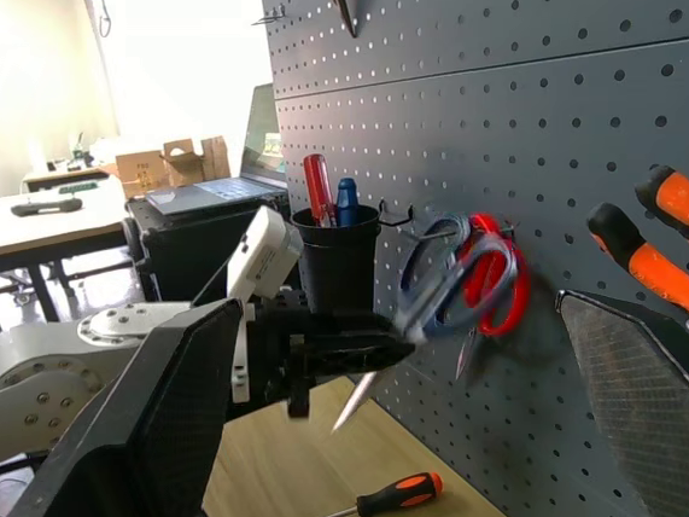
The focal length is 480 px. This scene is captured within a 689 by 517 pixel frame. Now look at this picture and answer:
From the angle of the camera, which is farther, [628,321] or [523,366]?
[523,366]

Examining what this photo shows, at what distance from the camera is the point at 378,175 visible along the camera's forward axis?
0.528 m

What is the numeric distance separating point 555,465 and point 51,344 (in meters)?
0.361

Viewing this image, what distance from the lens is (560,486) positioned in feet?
1.178

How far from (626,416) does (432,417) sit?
1.484 feet

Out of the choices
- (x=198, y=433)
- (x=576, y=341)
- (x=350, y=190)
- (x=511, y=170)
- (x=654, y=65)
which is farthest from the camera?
(x=350, y=190)

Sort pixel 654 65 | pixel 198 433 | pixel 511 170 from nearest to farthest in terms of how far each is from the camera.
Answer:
pixel 198 433
pixel 654 65
pixel 511 170

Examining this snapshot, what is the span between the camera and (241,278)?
0.279 meters

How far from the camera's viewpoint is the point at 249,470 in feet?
1.713

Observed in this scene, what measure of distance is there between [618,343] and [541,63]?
0.275 meters

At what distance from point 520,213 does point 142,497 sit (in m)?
0.332

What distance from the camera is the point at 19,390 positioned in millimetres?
247

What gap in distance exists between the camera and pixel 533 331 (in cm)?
35.2

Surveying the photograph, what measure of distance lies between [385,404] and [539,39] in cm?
44.4

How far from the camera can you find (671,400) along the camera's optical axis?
6.8 cm

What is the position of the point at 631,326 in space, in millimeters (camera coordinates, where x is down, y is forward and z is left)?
(12, 79, -49)

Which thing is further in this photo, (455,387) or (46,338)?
(455,387)

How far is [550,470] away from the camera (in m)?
0.364

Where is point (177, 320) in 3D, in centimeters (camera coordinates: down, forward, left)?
(1.2, 8.9, 3.1)

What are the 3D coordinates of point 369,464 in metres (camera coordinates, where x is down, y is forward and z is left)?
(0.226, 0.511, -0.028)

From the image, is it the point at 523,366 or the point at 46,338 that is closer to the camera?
the point at 46,338

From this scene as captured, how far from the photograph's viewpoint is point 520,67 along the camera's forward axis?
0.320 meters

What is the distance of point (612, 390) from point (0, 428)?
11.31 inches
